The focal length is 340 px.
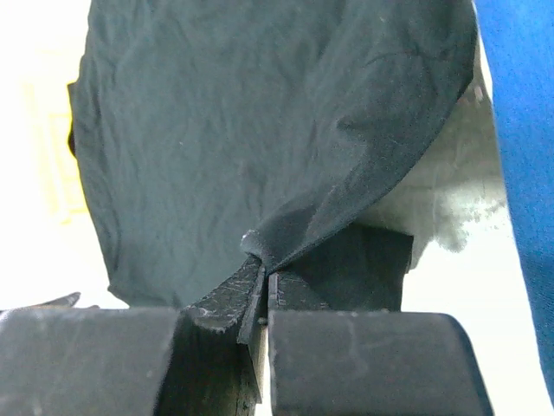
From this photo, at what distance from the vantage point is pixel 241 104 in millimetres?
295

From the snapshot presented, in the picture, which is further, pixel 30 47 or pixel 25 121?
pixel 25 121

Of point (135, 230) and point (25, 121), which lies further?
point (25, 121)

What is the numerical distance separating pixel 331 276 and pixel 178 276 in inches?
12.99

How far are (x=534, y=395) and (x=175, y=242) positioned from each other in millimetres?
374

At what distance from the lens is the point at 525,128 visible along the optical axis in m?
0.09

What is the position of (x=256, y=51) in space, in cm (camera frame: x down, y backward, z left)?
(-12.2, -26.9, 2.2)

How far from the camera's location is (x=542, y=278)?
9.7cm

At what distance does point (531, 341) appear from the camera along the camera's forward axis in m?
0.17

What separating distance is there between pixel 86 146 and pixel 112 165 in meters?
0.10

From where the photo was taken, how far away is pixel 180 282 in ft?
1.45

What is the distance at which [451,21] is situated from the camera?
163 millimetres

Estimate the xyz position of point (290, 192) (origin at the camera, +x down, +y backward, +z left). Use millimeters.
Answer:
(-10, -267, -5)

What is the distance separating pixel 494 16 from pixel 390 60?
88 mm

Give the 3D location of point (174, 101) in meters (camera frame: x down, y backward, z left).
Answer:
(-0.115, -0.374, 0.121)

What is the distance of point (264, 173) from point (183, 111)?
0.449 ft

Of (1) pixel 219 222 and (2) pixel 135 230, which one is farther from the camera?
(2) pixel 135 230

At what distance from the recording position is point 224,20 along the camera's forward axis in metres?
0.29

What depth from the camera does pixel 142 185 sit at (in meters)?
0.47

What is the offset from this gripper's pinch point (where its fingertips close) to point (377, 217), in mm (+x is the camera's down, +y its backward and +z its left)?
(-12, -68, -65)

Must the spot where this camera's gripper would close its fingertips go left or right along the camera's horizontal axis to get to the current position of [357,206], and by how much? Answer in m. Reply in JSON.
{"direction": "right", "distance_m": 0.036}

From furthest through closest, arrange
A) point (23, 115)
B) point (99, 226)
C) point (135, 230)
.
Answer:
1. point (23, 115)
2. point (99, 226)
3. point (135, 230)

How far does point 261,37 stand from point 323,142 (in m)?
0.10

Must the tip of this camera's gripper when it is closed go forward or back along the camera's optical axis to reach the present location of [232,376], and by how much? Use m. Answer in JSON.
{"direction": "back", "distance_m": 0.091}

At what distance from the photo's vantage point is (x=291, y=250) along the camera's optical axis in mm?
125

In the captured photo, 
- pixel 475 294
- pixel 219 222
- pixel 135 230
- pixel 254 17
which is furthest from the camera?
pixel 135 230

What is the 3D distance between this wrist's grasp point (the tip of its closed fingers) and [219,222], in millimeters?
209
